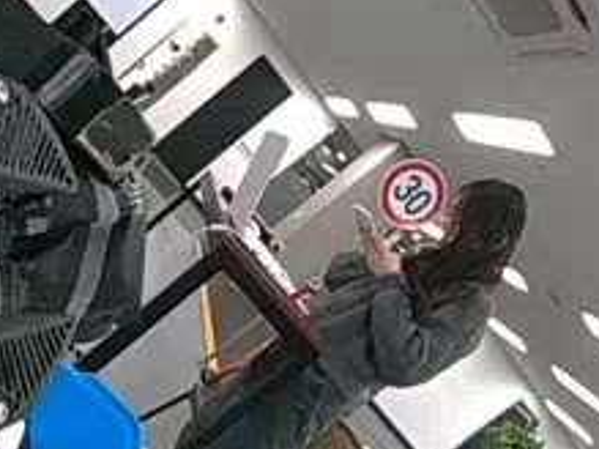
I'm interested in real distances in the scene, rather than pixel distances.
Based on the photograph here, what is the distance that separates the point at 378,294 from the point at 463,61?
3.21 m

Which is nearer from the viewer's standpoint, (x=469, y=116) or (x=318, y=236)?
(x=469, y=116)

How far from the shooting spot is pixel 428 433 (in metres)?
7.59

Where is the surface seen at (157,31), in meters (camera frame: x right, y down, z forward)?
(-1.655, -2.233, 6.869)

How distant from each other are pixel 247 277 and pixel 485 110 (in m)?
3.58

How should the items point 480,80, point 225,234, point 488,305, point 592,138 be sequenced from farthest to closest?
1. point 480,80
2. point 592,138
3. point 488,305
4. point 225,234

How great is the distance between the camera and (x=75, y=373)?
0.55 meters

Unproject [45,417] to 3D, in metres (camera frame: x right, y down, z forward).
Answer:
(-0.240, 0.182, 0.537)

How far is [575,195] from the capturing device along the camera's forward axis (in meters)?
4.12

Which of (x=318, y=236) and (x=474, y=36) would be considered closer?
(x=474, y=36)

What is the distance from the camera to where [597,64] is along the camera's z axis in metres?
3.06

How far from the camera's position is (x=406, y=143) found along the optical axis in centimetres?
625.5

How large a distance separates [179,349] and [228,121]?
13.688 ft

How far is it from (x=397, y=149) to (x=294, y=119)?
1780mm

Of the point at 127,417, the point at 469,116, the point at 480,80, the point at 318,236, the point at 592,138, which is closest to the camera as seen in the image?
the point at 127,417

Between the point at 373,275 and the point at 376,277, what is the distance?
2.6 centimetres

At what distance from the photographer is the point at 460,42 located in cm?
404.7

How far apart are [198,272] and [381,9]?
12.827 feet

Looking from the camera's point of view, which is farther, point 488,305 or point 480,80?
point 480,80

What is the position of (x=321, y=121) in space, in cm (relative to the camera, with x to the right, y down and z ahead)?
(25.9, -127.5, 750.3)

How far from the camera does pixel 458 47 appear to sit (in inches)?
161.63

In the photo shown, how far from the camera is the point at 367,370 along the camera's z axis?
4.656 ft

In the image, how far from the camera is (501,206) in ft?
4.71
